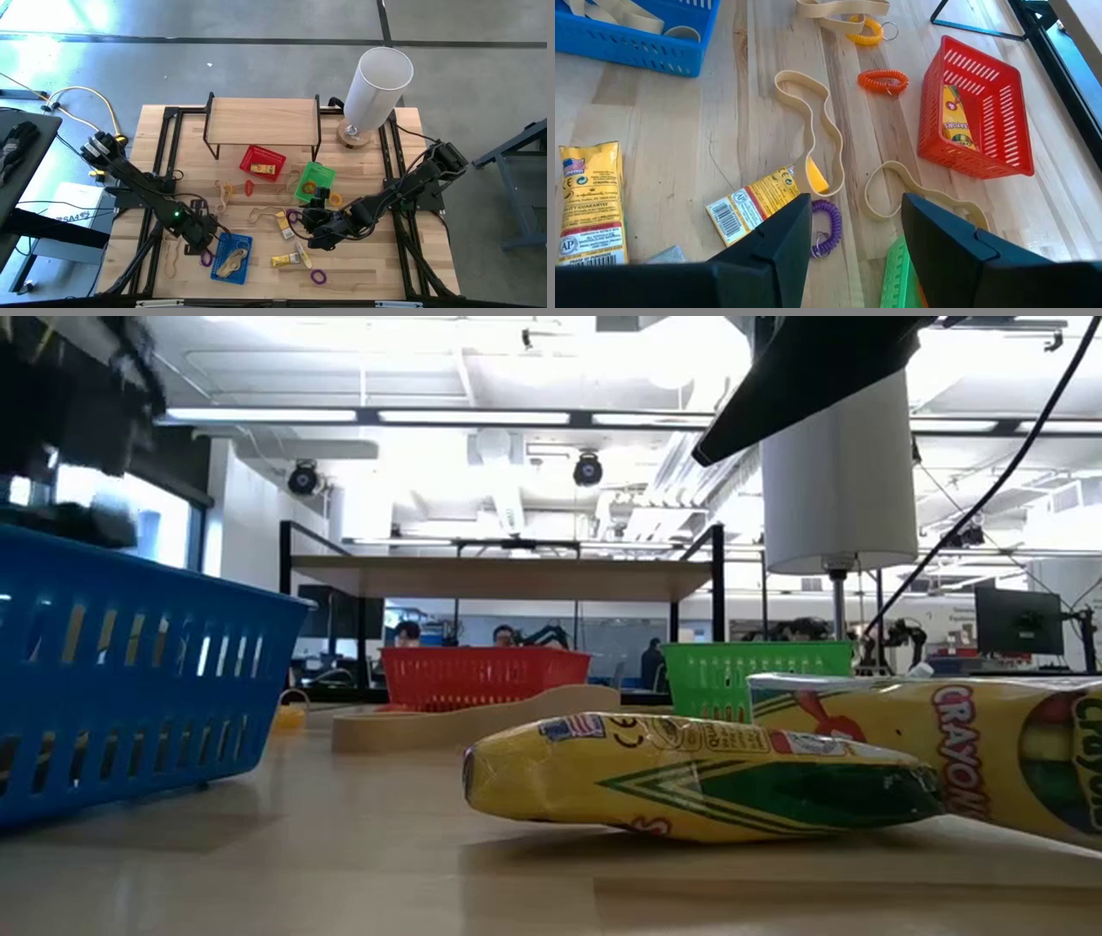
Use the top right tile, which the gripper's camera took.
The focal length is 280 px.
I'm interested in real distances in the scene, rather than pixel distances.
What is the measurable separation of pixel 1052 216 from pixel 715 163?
1.282ft

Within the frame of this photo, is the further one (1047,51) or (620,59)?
(1047,51)

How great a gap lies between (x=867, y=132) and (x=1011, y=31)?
403 millimetres

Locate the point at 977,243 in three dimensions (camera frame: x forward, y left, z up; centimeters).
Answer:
(6.5, -3.6, -2.1)

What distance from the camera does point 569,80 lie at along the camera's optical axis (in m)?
0.24

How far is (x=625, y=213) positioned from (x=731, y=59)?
173 millimetres

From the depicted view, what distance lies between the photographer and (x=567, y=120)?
0.22 metres

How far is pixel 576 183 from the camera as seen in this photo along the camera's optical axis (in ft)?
0.61

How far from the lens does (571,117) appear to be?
22.6cm

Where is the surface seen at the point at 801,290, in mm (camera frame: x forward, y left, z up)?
(88, 8, -43)

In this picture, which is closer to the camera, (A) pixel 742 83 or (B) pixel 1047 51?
(A) pixel 742 83

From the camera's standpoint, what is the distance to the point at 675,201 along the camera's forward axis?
222 mm

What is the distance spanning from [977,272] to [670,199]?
225 mm

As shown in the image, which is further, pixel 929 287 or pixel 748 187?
pixel 748 187

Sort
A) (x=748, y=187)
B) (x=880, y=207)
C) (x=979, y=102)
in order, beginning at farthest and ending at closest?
1. (x=979, y=102)
2. (x=880, y=207)
3. (x=748, y=187)

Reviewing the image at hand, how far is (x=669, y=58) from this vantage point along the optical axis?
24.0 cm

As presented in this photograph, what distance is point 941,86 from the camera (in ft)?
0.95

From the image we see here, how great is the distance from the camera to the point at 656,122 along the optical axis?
24.4 cm

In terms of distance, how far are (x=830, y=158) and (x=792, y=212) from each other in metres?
0.20

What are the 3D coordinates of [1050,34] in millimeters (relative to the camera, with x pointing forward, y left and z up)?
(494, -405, 217)

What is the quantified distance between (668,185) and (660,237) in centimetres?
4.0

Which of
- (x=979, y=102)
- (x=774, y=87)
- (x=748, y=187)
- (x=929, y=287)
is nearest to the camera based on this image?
(x=929, y=287)

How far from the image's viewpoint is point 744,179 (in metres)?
0.24
